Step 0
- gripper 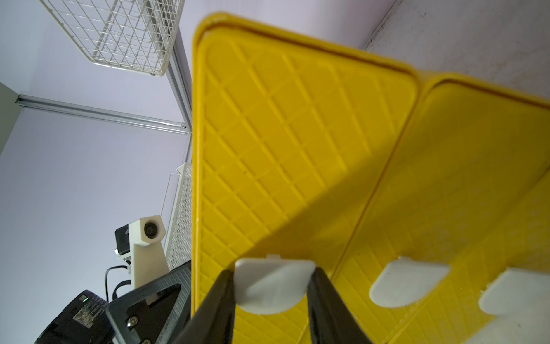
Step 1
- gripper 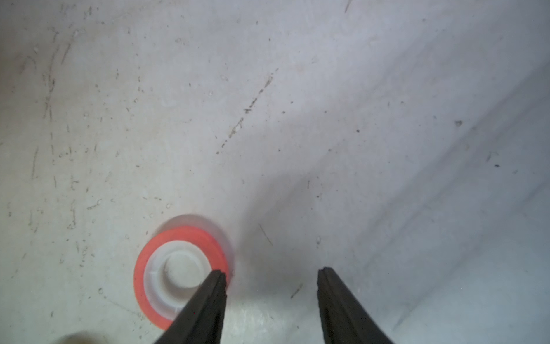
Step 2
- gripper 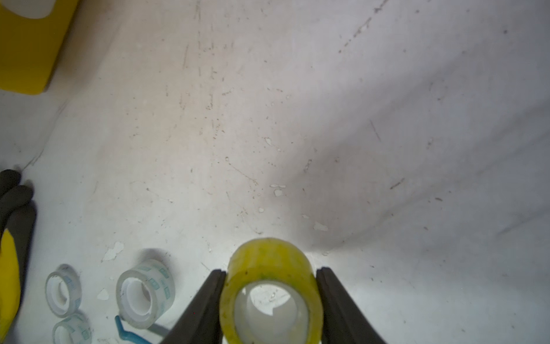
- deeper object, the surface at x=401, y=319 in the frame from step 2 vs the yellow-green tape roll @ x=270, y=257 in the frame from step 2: the surface at x=401, y=319 in the frame from step 2
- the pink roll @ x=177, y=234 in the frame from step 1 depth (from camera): 108 mm
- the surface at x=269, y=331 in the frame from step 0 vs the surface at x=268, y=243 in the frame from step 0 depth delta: 29 mm
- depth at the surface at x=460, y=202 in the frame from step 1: 110 mm
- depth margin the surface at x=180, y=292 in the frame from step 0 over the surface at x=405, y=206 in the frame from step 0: 83 mm
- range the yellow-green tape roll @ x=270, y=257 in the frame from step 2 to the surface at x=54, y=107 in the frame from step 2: 296 mm
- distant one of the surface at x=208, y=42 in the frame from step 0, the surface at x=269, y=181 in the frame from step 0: the surface at x=269, y=181 in the frame from step 0
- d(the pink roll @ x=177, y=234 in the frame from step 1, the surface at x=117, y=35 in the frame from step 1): 127 mm
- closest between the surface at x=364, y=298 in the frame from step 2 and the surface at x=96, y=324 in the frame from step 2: the surface at x=364, y=298 in the frame from step 2
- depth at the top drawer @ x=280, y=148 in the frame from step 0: 62 mm
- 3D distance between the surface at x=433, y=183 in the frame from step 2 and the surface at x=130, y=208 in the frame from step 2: 242 mm
